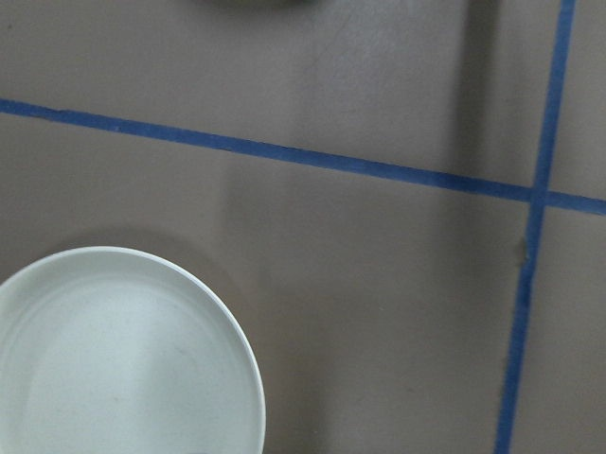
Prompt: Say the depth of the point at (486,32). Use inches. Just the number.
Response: 11.5

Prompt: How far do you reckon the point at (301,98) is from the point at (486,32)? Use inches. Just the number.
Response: 5.1

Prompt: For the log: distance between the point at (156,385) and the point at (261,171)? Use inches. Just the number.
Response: 6.3

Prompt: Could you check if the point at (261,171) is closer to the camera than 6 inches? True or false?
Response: False.

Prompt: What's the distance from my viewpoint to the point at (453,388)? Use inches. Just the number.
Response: 11.2

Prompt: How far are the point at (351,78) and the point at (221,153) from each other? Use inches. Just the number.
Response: 4.0

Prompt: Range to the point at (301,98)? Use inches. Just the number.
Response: 11.6

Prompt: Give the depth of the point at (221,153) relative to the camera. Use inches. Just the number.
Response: 11.7

